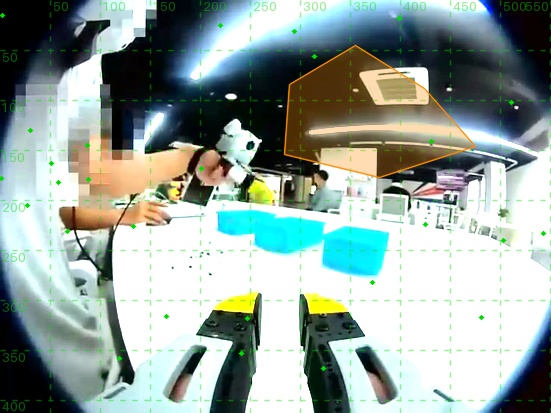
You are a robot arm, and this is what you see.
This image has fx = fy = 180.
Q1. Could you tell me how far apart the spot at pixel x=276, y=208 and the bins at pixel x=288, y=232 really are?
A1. 100.5 cm.

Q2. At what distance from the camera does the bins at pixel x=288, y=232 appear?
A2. 36.5 cm.

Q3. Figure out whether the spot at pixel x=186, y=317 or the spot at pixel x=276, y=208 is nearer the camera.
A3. The spot at pixel x=186, y=317.

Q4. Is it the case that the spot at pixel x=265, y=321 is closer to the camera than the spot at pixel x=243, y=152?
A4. Yes.

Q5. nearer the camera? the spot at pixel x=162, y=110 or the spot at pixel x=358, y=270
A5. The spot at pixel x=358, y=270.

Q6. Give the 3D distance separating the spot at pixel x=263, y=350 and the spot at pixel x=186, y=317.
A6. 8.3 cm.

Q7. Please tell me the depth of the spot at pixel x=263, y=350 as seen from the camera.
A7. 11.5 cm.

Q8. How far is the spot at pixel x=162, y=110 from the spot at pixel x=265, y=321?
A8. 461.8 cm.

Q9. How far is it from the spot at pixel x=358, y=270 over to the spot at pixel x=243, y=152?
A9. 32.1 cm.

